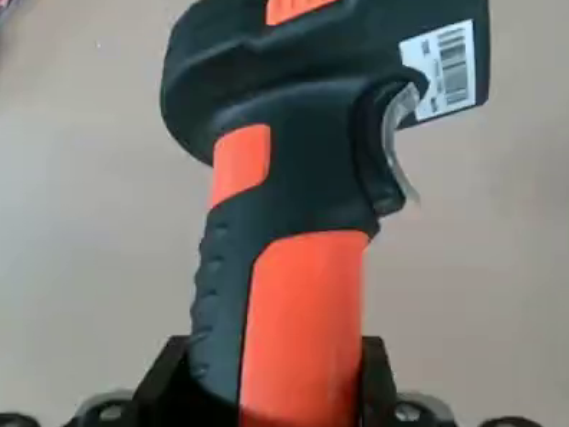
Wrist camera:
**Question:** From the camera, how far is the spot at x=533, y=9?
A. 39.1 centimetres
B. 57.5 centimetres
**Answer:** A

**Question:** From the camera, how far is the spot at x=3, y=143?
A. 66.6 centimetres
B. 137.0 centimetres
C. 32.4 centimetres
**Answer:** A

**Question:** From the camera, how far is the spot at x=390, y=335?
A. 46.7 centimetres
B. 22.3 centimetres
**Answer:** A

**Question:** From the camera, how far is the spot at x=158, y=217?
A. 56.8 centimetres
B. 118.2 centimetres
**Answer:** A

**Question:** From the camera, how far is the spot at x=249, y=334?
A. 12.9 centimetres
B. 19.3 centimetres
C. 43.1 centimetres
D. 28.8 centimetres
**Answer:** A

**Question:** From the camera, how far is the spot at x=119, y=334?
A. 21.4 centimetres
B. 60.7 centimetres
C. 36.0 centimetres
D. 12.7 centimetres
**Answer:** B

